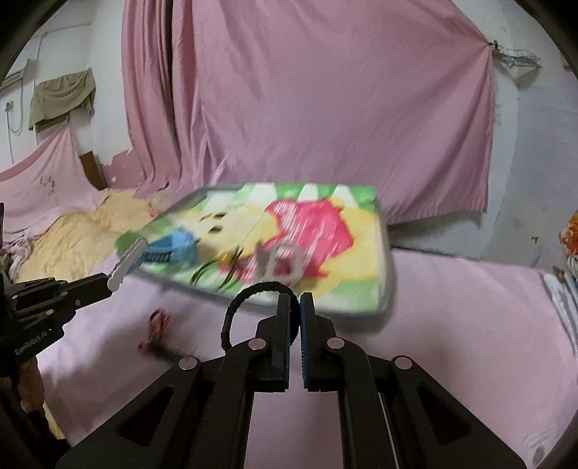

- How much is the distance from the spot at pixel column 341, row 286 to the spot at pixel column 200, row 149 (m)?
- 0.97 metres
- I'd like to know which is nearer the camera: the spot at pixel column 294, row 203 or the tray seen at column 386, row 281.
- the tray seen at column 386, row 281
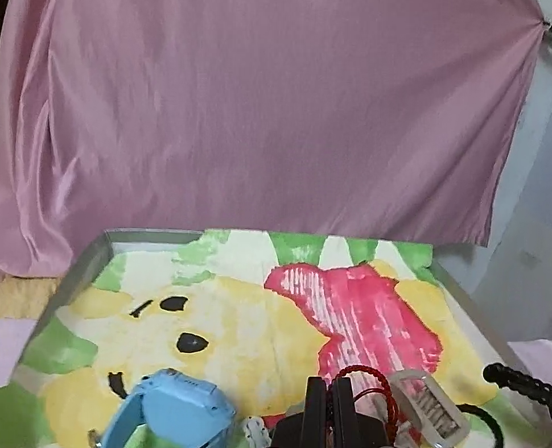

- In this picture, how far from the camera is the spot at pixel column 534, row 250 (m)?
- 1.05 metres
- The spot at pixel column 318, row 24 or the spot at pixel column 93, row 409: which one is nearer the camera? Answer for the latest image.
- the spot at pixel column 93, row 409
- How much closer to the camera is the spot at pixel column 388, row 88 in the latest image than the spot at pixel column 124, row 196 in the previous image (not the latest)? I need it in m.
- 0.61 metres
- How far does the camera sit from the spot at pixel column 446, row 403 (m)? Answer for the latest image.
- 0.18 metres
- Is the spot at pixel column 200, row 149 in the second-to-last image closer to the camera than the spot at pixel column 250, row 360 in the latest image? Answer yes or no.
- no
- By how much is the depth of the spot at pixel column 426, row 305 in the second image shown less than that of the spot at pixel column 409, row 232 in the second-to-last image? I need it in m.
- 0.79 metres
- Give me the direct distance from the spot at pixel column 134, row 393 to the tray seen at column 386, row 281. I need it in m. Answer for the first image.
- 0.27 metres
